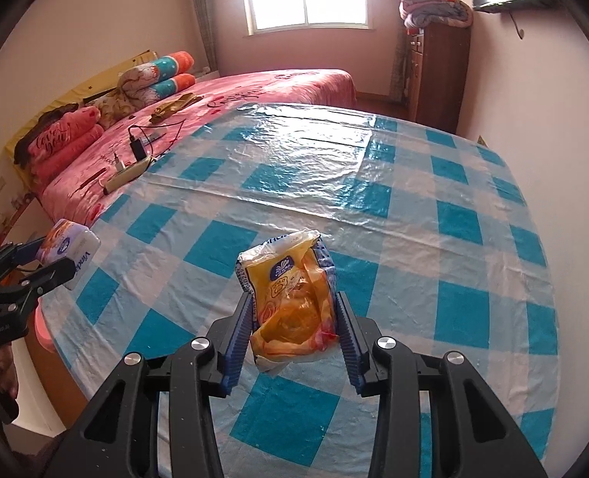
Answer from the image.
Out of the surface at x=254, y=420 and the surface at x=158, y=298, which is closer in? the surface at x=254, y=420
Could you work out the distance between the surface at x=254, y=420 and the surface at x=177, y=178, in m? 0.311m
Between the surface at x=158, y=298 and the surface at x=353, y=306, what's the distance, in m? 0.167m
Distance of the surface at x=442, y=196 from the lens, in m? 0.242m
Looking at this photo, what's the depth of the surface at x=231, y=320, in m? 0.091m
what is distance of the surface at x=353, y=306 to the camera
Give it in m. 0.169m
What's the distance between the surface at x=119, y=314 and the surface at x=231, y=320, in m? 0.166m
